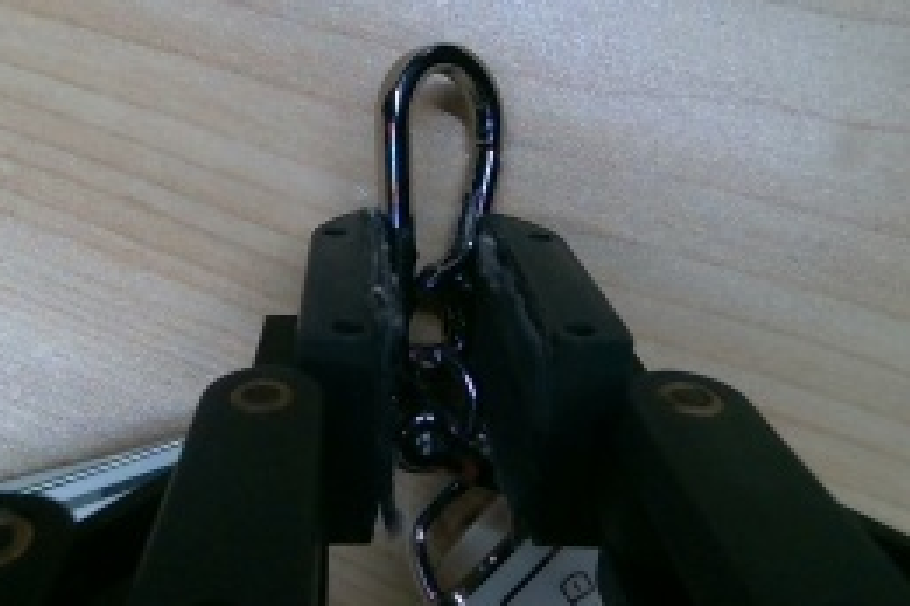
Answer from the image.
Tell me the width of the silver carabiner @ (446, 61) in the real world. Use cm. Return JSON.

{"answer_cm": 1.7}

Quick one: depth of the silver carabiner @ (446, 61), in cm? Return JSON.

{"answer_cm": 11.0}

